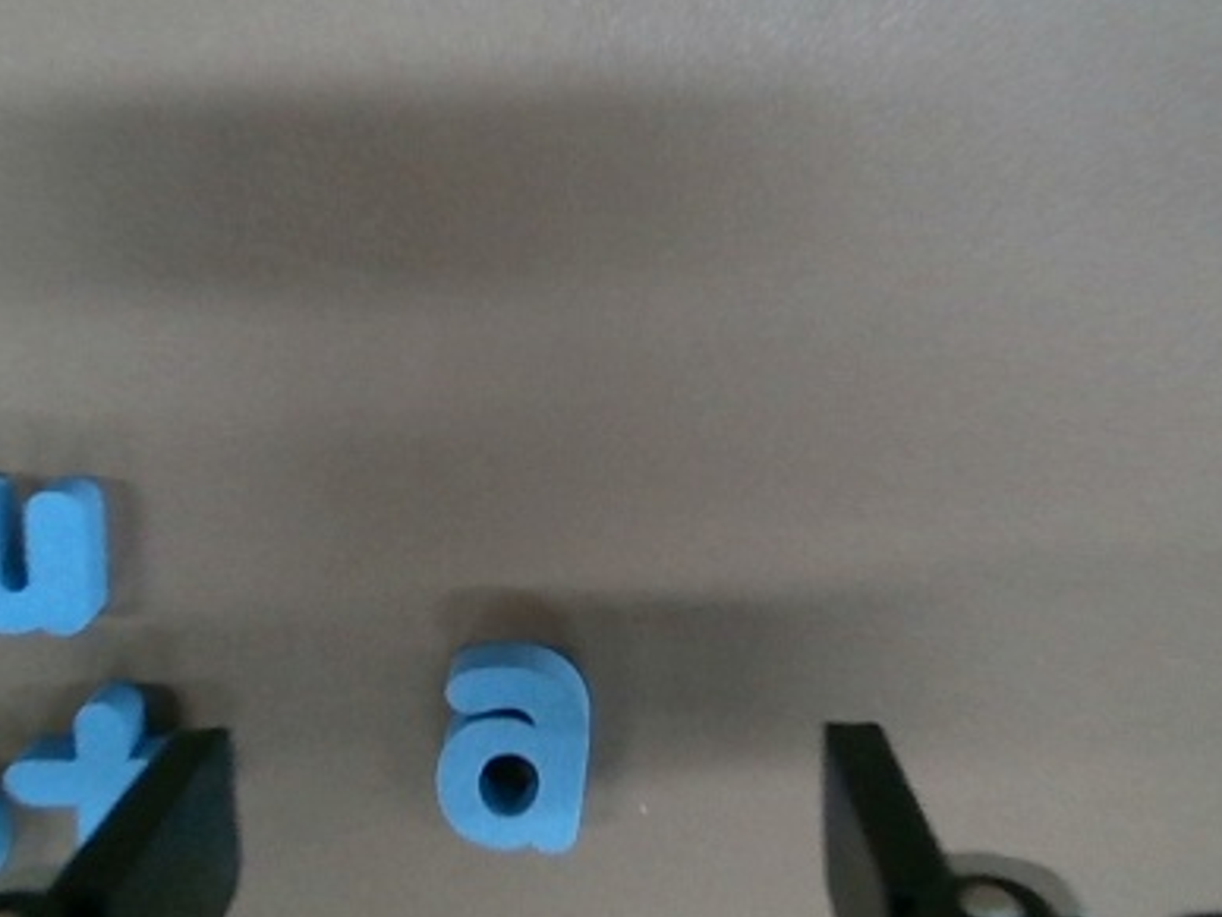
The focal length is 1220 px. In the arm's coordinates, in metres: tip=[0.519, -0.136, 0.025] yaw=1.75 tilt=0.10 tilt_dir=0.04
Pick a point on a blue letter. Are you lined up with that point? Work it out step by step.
Blue letter: pixel (514, 761)
Going straight down, the gripper lands at: (539, 691)
Offset right in the picture: about -0.005 m
Offset up in the picture: about -0.016 m
Picture right, in the arm's axes = (cos(yaw), sin(yaw)) = (cos(1.75), sin(1.75)) = (-0.178, 0.984)
Picture up, in the arm's axes = (-sin(yaw), cos(yaw)) = (-0.984, -0.178)
Move = offset right * picture right + offset up * picture up = -0.005 * (-0.178, 0.984) + (-0.016) * (-0.984, -0.178) = (0.017, -0.002) m
Goal = tip + move = (0.519, -0.136) + (0.017, -0.002) = (0.536, -0.138) m
Length of the move = sqrt(0.017^2 + (-0.002)^2) = 0.017 m
Lined up (within 0.02 m)? 0.017 < 0.02, so yes
